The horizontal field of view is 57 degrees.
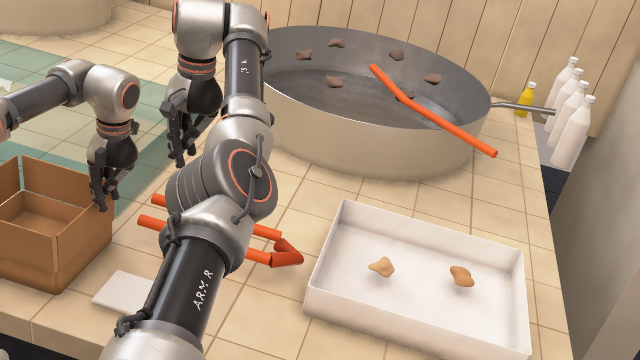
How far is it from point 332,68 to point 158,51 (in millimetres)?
683

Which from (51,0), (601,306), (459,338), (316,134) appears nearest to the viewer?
(459,338)

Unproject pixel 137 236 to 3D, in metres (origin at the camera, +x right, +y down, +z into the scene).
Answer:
(-0.410, 0.127, 1.326)

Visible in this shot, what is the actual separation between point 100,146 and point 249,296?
0.42 m

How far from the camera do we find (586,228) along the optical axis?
2.31m

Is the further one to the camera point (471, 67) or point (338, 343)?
point (471, 67)

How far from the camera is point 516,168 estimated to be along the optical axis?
196.6cm

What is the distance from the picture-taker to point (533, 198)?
181.3cm

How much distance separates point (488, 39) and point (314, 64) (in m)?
0.71

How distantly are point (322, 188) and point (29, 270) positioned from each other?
77.7 cm

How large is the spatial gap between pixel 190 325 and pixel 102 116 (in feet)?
2.05

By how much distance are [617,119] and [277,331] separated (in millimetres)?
1789

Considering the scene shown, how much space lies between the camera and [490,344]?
3.715 ft

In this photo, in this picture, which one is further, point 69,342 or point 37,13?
point 37,13

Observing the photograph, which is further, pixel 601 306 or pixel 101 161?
pixel 601 306

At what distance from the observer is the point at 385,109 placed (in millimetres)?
2167

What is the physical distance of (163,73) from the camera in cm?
208.9

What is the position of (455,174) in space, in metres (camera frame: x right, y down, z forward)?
(0.425, -0.017, 1.852)

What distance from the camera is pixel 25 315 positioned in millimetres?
1084

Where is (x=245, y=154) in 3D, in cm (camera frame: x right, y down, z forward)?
(-8.5, -2.9, 67.3)

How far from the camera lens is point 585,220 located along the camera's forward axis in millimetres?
2352

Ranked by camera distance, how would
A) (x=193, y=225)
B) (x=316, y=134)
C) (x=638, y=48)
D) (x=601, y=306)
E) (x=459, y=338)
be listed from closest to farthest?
(x=193, y=225) < (x=459, y=338) < (x=316, y=134) < (x=601, y=306) < (x=638, y=48)

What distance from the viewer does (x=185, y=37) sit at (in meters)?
0.87
